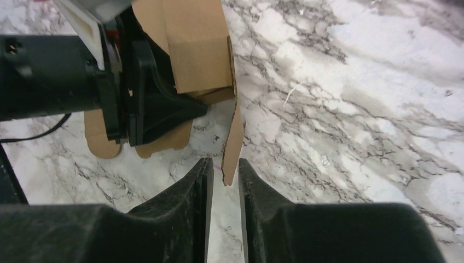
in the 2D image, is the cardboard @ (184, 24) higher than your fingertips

Yes.

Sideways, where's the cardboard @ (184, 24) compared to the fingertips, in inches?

1.4 inches to the left.

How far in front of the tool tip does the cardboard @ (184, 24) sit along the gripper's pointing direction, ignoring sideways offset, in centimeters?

11.1 centimeters.

